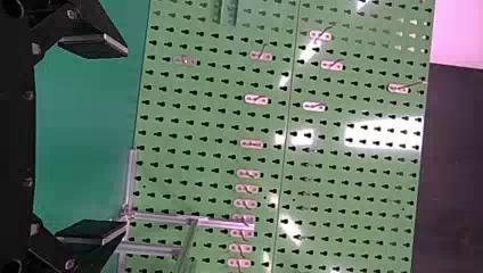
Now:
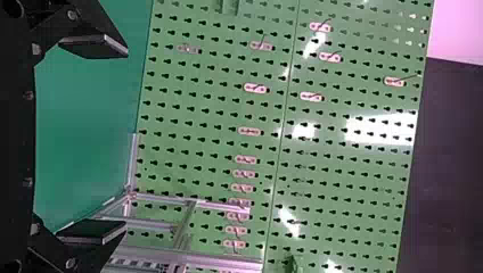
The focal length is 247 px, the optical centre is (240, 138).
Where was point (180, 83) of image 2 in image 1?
[178, 96]
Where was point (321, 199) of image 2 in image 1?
[328, 212]
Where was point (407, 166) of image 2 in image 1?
[415, 175]
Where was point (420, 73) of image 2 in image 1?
[425, 79]
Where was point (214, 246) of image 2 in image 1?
[218, 265]
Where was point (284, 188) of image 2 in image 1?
[289, 202]
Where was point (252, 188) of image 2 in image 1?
[256, 203]
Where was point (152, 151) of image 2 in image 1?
[150, 168]
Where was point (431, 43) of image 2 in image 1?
[433, 49]
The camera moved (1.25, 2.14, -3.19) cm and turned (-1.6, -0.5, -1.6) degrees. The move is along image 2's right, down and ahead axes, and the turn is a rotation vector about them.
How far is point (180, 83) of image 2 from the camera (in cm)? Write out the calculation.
In image 1: (178, 96)
Lens distortion: small
Without the rotation = (178, 96) rotated by (1.6, 0.5, 1.6) degrees = (181, 87)
Shift in y = 87 - 83 = 4 px, too small to triangulate
Estimated depth ≈ 83.8 cm
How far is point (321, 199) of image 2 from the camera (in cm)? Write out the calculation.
In image 1: (328, 212)
Lens distortion: small
Without the rotation = (328, 212) rotated by (1.6, 0.5, 1.6) degrees = (328, 207)
Shift in y = 207 - 199 = 8 px, too small to triangulate
Estimated depth ≈ 88.0 cm
